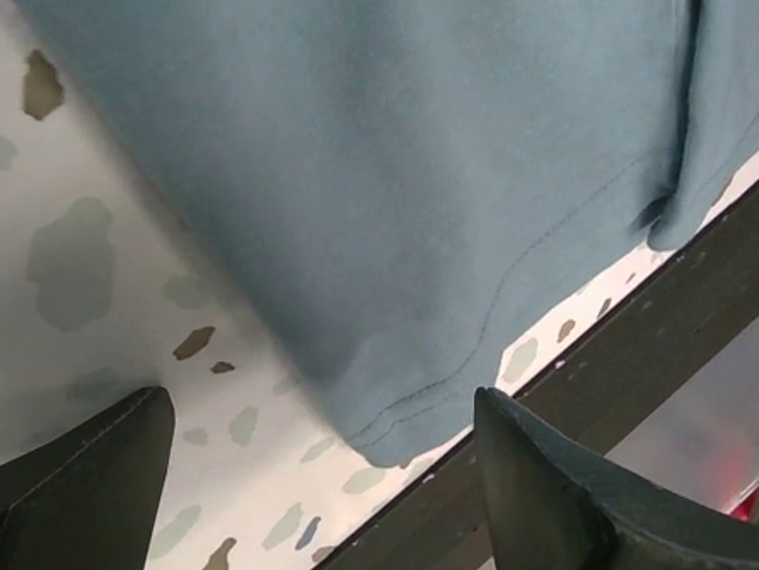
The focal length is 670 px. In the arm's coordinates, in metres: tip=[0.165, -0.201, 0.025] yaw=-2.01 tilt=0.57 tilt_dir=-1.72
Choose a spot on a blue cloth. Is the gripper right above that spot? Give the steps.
Blue cloth: at (422, 94)
Where the gripper would land: (278, 343)
Error right in the picture ~ 0.039 m
Error up in the picture ~ 0.054 m
Picture right, in the arm's axes = (cos(yaw), sin(yaw)) = (cos(-2.01), sin(-2.01)) = (-0.425, -0.905)
Picture up, in the arm's axes = (-sin(yaw), cos(yaw)) = (0.905, -0.425)
Move = error right * picture right + error up * picture up = 0.039 * (-0.425, -0.905) + 0.054 * (0.905, -0.425) = (0.032, -0.058) m
New position = tip + move = (0.165, -0.201) + (0.032, -0.058) = (0.197, -0.259) m
Length of the move = sqrt(0.032**2 + (-0.058)**2) = 0.066 m
Lined up (within 0.02 m)? 0.066 >= 0.02, so no
